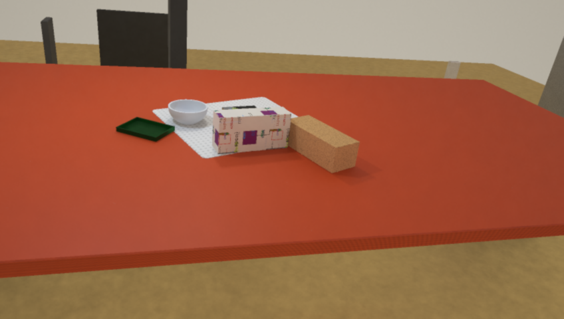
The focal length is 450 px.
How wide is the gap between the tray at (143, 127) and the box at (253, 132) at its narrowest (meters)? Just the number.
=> 0.107
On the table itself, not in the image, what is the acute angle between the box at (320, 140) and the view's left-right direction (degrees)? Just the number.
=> 53
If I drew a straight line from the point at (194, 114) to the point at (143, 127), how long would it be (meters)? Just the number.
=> 0.116
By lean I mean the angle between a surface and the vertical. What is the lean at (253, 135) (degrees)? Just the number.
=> 0
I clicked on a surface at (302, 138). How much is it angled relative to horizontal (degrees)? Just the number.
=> 90
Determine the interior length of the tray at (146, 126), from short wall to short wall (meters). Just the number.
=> 0.096
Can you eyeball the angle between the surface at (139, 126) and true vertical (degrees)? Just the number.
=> 90
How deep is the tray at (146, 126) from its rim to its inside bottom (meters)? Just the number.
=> 0.008
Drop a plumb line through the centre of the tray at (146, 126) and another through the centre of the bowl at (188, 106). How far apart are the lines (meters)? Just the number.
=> 0.112
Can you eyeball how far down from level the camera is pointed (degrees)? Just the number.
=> 26
